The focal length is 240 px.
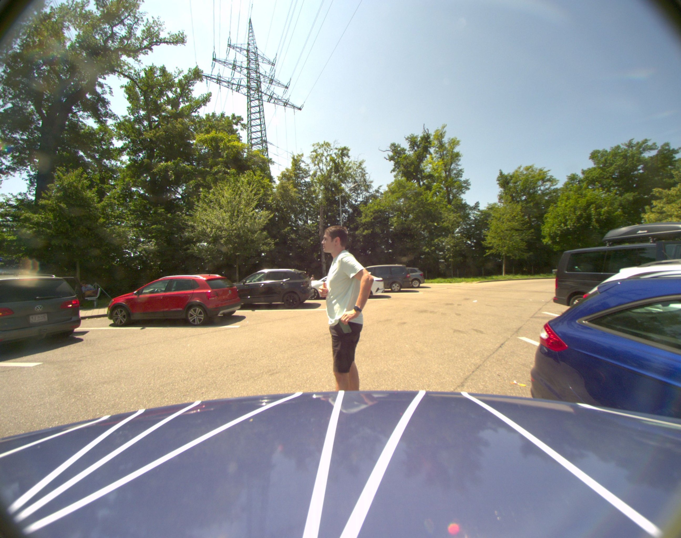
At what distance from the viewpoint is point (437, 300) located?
11384mm

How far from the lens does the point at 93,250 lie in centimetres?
1218

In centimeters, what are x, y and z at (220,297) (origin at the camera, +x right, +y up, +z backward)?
(-365, -78, -715)

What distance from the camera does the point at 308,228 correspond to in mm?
25167

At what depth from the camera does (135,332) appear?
697 cm

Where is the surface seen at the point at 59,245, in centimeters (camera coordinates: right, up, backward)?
(-1293, 121, -1094)

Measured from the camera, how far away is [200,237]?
1595 centimetres

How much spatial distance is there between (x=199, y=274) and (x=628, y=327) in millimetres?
23898

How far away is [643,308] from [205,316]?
782 cm

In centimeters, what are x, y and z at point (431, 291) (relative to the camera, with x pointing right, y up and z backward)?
(575, -129, -1538)

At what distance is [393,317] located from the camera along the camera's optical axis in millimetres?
7963

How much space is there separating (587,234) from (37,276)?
45.1 m

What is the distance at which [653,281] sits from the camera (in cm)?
317

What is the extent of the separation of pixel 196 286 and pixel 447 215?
28801 millimetres

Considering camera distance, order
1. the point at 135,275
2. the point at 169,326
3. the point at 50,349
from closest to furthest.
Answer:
the point at 50,349 → the point at 169,326 → the point at 135,275

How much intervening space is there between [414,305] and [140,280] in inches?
823

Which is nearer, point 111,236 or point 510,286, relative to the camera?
point 111,236

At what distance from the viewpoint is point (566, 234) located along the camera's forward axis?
81.7ft

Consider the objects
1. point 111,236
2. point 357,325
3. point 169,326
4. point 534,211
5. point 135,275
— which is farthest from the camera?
point 534,211

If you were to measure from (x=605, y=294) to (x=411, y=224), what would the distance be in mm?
27865

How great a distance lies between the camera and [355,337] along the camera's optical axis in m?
1.98

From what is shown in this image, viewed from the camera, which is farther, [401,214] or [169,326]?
[401,214]

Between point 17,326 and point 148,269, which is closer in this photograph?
point 17,326
